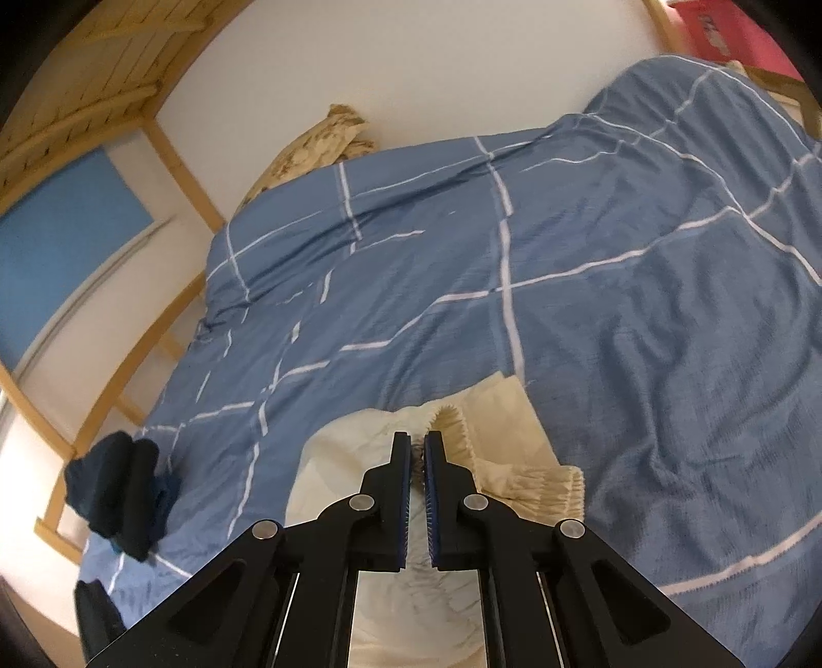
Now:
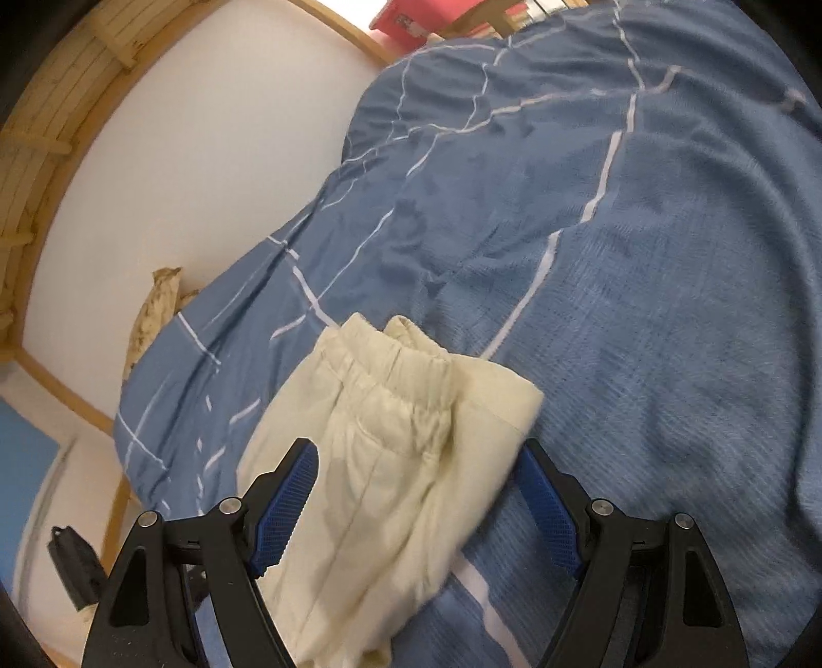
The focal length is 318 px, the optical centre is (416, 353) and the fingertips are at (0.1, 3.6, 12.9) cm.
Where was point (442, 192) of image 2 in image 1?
[716, 322]
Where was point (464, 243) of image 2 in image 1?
[705, 437]
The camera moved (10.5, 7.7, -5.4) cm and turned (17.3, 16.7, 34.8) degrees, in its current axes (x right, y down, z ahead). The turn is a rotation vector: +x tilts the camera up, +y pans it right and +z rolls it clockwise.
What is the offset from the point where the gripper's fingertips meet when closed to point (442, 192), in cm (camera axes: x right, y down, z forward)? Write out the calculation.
Match in image 1: (716, 322)
Lens distortion: too large to triangulate
Estimated depth ≈ 27.9 cm
Right of the camera ≈ 2.6 cm
Down from the camera ≈ -15.6 cm
From the fingertips = (right, down, depth) − fingertips = (2.6, -15.6, 27.9) − (0.1, 3.6, 12.9) = (2.5, -19.2, 15.0) cm
Between the fingers? no
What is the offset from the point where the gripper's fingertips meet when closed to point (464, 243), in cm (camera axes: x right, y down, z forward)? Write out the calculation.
Match in image 1: (705, 437)
Lens distortion: too large to triangulate
Estimated depth ≈ 21.2 cm
Right of the camera ≈ 3.4 cm
Down from the camera ≈ -7.7 cm
From the fingertips = (right, down, depth) − fingertips = (3.4, -7.7, 21.2) − (0.1, 3.6, 12.9) = (3.3, -11.3, 8.3) cm
Between the fingers? no
